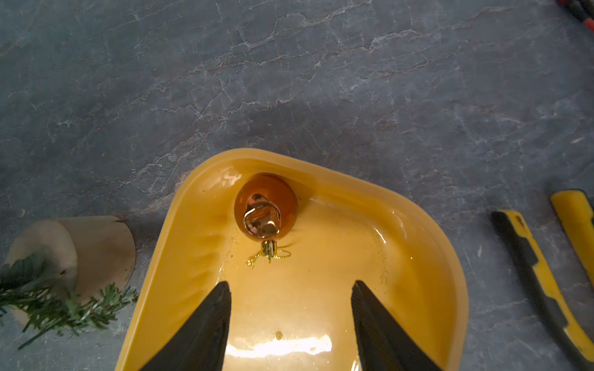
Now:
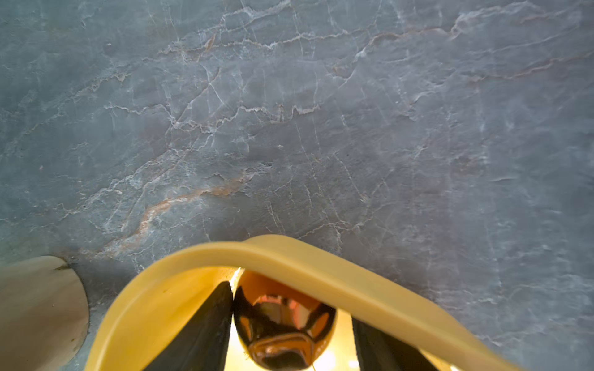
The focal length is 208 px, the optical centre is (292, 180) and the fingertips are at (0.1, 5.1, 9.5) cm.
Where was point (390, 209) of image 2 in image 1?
[341, 157]
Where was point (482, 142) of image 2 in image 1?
[393, 111]
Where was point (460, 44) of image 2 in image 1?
[375, 55]
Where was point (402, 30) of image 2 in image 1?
[341, 49]
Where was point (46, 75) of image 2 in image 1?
[110, 92]
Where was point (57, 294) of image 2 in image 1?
[116, 235]
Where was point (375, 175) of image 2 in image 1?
[330, 137]
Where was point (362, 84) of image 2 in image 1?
[319, 82]
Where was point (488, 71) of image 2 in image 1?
[393, 69]
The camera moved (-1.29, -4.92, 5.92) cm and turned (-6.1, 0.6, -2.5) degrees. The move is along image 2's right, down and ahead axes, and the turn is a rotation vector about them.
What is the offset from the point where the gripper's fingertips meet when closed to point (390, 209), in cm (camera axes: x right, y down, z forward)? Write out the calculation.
Match in image 1: (341, 157)
Lens distortion: small
With the camera's turn undone = (341, 157) rotated by (6.1, -0.6, 2.5) degrees = (341, 136)
Shift in y = 136 − 209 = -73 px
Pixels from centre = 136 − 180 = -44 px
Depth = (focal length × move down − pixels from centre × move ahead) ÷ shift = (208 × (-4.92) − (-44) × 5.92) ÷ (-73) = (-1023.36 − (-260.48)) ÷ (-73) = -762.88 ÷ (-73) = 10.5 cm
Right of the camera ≈ 4.9 cm
Down from the camera ≈ 1.3 cm
Offset = (right, down, depth) − fingertips = (4.9, 1.3, 10.5) − (0.1, 5.1, 9.5) = (4.8, -3.8, 1.0) cm
Is that point where the fingertips would close? no
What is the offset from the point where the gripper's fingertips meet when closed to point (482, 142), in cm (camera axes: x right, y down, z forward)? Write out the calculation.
Match in image 1: (393, 111)
Lens distortion: small
With the camera's turn undone = (393, 111) rotated by (6.1, -0.6, 2.5) degrees = (398, 91)
Shift in x = 398 − 482 = -84 px
Pixels from centre = 398 − 292 = 106 px
Depth = (focal length × move right − pixels from centre × move ahead) ÷ shift = (208 × (-1.29) − 106 × 5.92) ÷ (-84) = (-268.32 − 627.52) ÷ (-84) = -895.84 ÷ (-84) = 10.7 cm
Right of the camera ≈ 9.8 cm
Down from the camera ≈ -1.8 cm
Offset = (right, down, depth) − fingertips = (9.8, -1.8, 10.7) − (0.1, 5.1, 9.5) = (9.7, -6.9, 1.2) cm
Is that point where the fingertips would close? no
